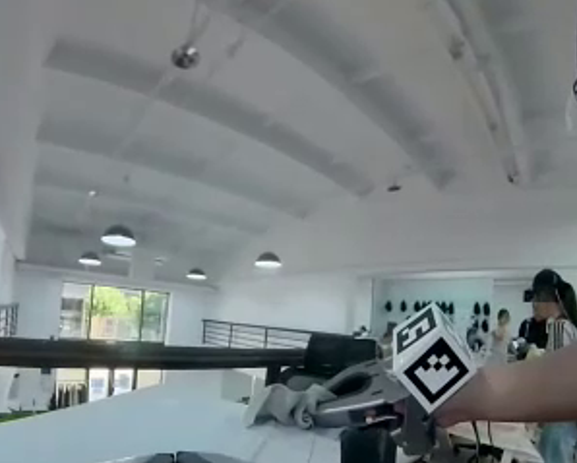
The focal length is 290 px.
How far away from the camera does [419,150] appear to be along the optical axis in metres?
4.359

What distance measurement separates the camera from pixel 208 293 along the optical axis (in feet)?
19.137

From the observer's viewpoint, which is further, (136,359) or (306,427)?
(136,359)

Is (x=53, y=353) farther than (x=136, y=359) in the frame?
No

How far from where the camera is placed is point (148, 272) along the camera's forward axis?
5331 millimetres

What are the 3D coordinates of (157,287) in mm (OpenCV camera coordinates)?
(-2552, 1069, 5369)

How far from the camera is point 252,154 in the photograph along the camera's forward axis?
4.694 metres

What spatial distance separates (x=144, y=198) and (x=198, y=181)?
4.180 feet

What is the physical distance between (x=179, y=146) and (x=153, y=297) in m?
2.989

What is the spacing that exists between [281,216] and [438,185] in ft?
9.913

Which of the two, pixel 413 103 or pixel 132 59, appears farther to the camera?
pixel 413 103

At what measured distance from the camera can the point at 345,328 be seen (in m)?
5.680

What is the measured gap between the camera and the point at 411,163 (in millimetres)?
4925

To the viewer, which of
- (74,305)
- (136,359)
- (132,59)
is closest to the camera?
(136,359)

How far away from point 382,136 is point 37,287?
258.07 inches

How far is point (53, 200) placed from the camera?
4.449 m

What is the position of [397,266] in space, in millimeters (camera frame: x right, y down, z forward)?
(1938, 556, 5410)

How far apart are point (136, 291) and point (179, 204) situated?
1953 mm

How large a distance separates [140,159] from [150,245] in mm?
1962

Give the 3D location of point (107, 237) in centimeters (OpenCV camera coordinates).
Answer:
(-248.2, -1.4, 361.3)

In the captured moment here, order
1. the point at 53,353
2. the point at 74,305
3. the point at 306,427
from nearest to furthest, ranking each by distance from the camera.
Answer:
the point at 306,427
the point at 53,353
the point at 74,305

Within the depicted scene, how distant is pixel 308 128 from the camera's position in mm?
4214

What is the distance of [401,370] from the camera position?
278mm
